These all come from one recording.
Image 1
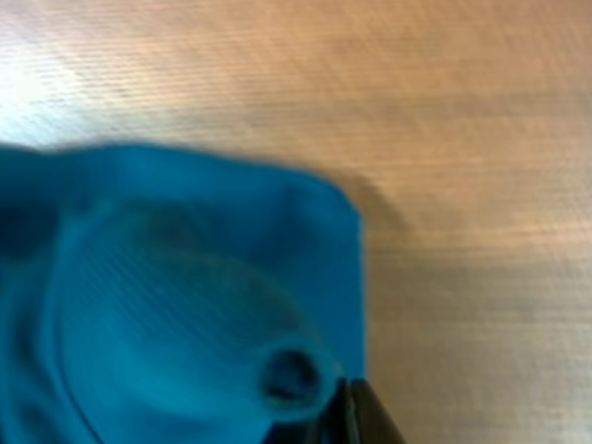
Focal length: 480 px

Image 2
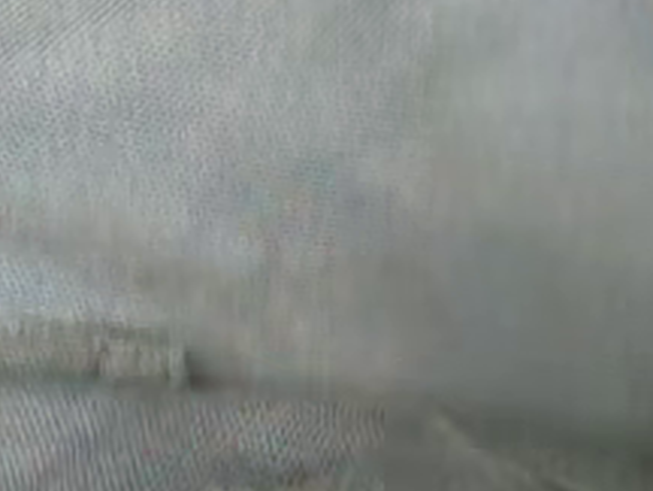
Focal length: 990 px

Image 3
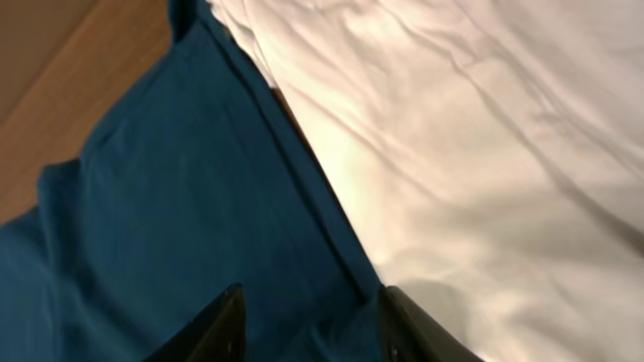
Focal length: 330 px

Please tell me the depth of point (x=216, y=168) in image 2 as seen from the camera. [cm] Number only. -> 15.4
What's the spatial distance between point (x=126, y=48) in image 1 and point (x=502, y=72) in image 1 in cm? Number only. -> 13.3
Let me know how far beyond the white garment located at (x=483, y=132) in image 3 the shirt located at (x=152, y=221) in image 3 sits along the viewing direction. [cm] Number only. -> 9.7
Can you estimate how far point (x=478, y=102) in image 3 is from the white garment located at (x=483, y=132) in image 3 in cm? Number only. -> 1.3
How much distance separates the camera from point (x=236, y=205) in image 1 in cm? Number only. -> 17.3
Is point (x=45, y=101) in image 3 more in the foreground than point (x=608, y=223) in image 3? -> No
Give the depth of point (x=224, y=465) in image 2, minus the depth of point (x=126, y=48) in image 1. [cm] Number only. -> -2.7
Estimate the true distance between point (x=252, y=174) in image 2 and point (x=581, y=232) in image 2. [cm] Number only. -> 5.4
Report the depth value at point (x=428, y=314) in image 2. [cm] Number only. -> 15.8
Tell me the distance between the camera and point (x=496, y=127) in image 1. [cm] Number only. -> 15.8
